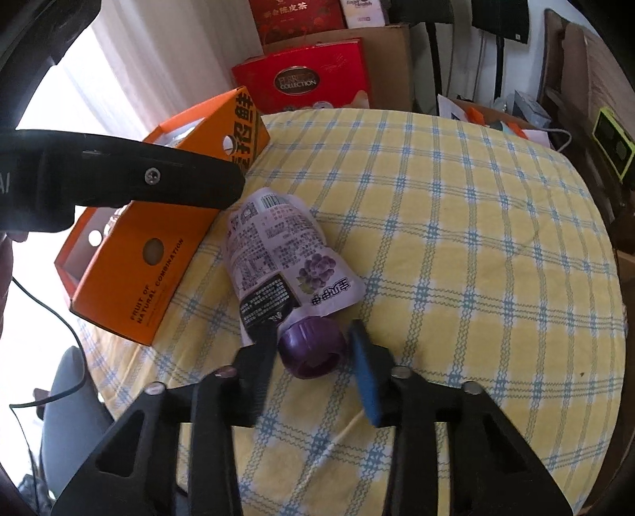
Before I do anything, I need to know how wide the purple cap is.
I'd put it at 1.2 inches.
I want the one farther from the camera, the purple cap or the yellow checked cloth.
I think the yellow checked cloth.
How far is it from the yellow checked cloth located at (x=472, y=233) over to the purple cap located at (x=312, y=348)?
They're about 5.2 inches apart.
